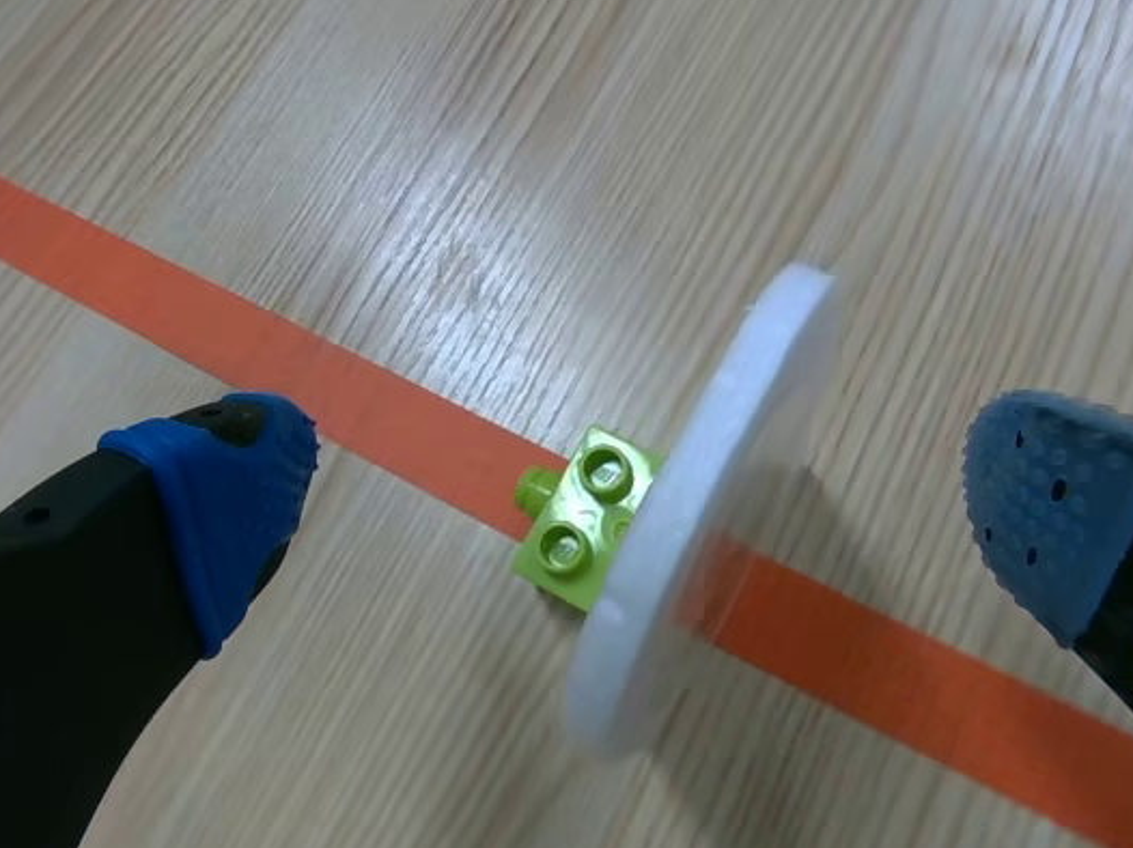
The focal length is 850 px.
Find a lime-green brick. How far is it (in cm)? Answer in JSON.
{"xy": [584, 519], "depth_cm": 16.3}
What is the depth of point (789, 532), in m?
0.171
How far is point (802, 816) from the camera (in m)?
0.154
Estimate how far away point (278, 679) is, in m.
0.179
